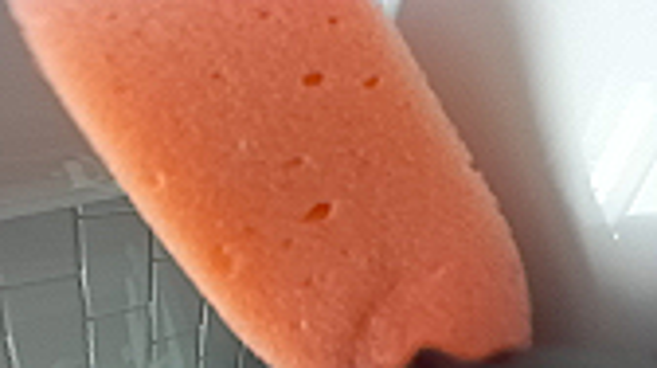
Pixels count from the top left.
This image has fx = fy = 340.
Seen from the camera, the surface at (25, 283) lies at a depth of 42.2 cm.
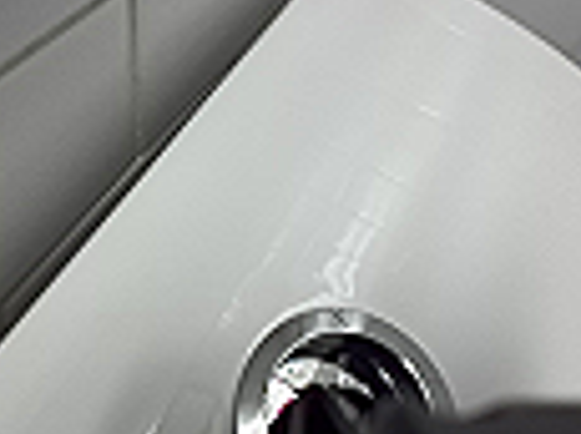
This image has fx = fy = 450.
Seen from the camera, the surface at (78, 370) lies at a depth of 13.7 cm.
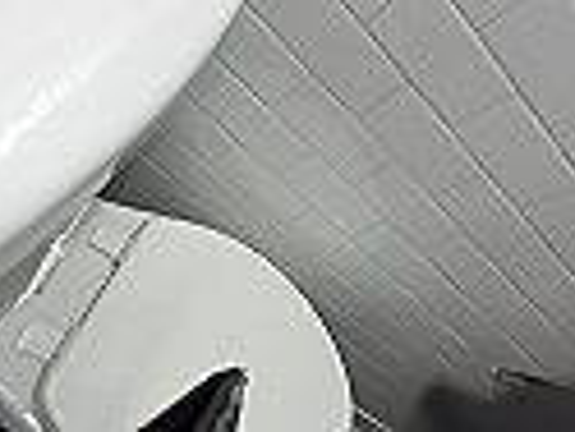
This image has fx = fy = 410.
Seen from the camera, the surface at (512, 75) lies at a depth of 40.6 cm.
